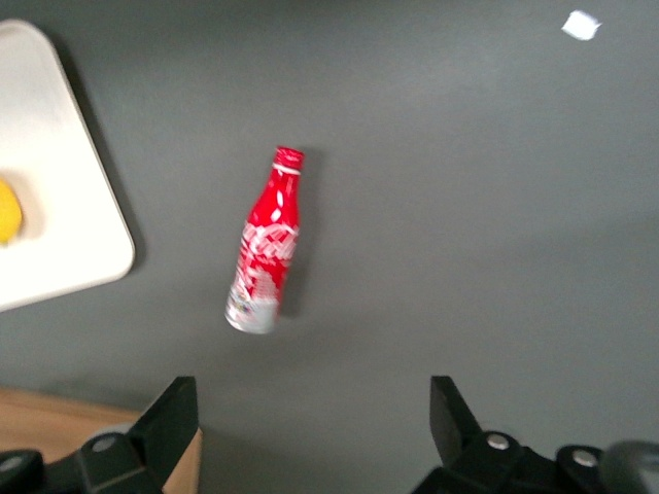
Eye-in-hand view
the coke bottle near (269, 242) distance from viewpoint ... 37.4 centimeters
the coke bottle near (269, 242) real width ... 5.0 centimeters
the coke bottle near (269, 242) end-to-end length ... 18.5 centimeters
